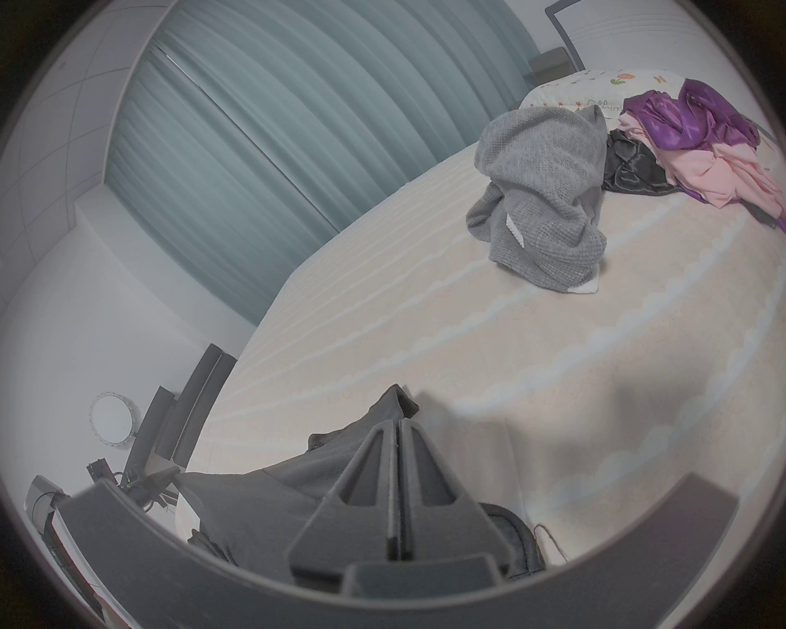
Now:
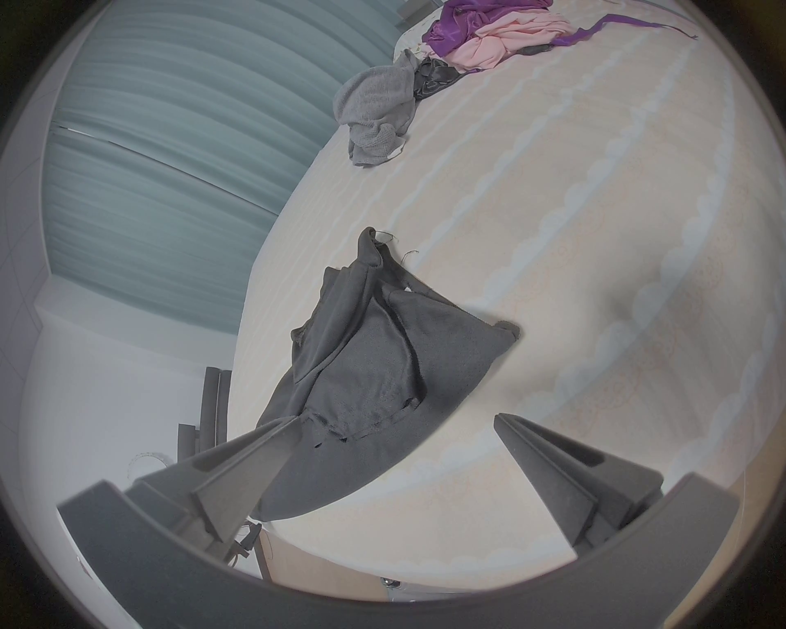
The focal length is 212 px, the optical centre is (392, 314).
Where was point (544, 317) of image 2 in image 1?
out of view
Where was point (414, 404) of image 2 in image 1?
out of view
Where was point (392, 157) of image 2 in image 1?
[576, 292]
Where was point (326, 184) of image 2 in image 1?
[412, 240]
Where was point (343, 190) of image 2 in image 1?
[448, 281]
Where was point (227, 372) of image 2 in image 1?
[228, 360]
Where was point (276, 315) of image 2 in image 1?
[284, 403]
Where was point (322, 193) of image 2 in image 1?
[404, 252]
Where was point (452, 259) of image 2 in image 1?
out of view
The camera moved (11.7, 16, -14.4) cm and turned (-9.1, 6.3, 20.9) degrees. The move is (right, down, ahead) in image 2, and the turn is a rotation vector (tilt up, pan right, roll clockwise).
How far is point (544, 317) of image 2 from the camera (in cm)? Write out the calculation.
In image 1: out of view, so can't triangulate
Depth ≈ 10.9 cm
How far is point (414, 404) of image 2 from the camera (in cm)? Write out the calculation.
In image 1: out of view, so can't triangulate
Depth ≈ 14.7 cm
